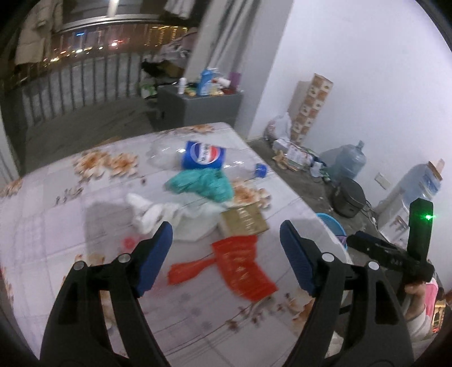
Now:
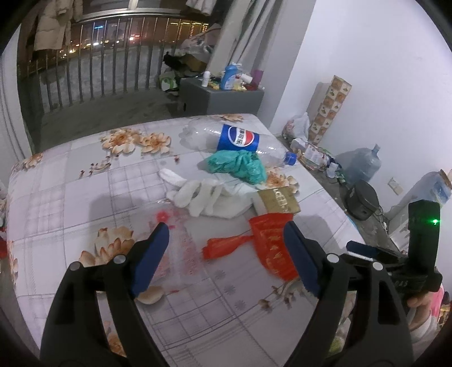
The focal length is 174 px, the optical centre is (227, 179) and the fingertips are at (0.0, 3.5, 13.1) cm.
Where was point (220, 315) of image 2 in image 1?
[188, 335]
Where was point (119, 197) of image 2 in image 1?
[91, 223]
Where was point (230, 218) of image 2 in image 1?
[194, 241]
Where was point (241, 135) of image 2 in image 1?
[205, 152]
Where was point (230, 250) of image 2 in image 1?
[194, 273]
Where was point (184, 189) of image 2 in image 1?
[147, 214]
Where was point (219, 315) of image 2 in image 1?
[187, 334]
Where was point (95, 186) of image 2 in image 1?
[70, 213]
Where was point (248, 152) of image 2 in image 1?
[212, 169]
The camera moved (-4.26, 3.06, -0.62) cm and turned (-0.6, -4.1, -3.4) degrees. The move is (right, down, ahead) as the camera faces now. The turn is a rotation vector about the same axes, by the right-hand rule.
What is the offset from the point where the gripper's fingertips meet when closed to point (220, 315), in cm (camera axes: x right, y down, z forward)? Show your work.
Match in image 1: (188, 335)
Lens distortion: too large to triangulate
Depth ≈ 16.2 cm
Right of the camera ≈ -0.8 cm
Down from the camera ≈ 16.4 cm
From the fingertips = (right, down, depth) - fingertips = (-0.8, 16.4, 16.2) - (0.0, 3.5, 13.1) = (-0.8, 12.9, 3.1) cm
Between the fingers? no
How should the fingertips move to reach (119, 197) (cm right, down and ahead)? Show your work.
Match in image 1: (91, 223)
Lens distortion: too large to triangulate
Depth ≈ 24.3 cm
Right of the camera ≈ -17.6 cm
Down from the camera ≈ 2.9 cm
From the fingertips = (right, down, depth) - fingertips = (-17.6, 2.9, 24.3) - (0.0, 3.5, 13.1) = (-17.6, -0.6, 11.2) cm
Between the fingers? no
